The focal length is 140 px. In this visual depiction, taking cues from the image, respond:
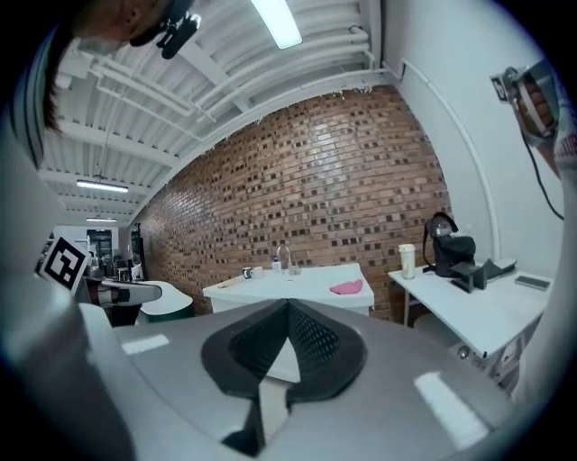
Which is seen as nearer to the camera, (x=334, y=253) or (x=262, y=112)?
(x=334, y=253)

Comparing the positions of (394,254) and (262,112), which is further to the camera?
(262,112)

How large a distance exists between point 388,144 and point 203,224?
2.090m

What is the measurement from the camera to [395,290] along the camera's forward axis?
0.843 metres

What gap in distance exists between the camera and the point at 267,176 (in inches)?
48.38

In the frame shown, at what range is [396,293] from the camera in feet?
2.751

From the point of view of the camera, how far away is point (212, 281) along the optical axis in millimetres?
1438

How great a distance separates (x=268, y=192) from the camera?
121.8cm

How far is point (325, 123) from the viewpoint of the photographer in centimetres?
106.2

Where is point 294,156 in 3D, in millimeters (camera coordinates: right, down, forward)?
(39, -672, 1147)

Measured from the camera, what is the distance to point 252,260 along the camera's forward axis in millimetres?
1250

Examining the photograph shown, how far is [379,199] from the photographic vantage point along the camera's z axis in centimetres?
91.4

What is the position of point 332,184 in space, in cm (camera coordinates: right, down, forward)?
(33.7, -36.9, 103.5)

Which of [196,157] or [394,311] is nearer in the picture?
[394,311]

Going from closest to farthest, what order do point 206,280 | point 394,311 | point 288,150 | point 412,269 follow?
point 412,269 → point 394,311 → point 288,150 → point 206,280

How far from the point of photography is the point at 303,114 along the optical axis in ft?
3.719

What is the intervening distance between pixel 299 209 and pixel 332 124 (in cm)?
85.8

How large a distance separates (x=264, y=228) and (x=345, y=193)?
0.750 m

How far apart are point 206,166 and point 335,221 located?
175.4cm

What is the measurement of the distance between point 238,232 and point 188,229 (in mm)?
927

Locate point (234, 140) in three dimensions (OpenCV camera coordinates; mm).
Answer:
(-663, -1074, 1401)

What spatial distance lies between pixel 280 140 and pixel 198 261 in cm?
171.3

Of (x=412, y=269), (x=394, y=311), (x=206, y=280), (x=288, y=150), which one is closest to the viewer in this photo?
(x=412, y=269)
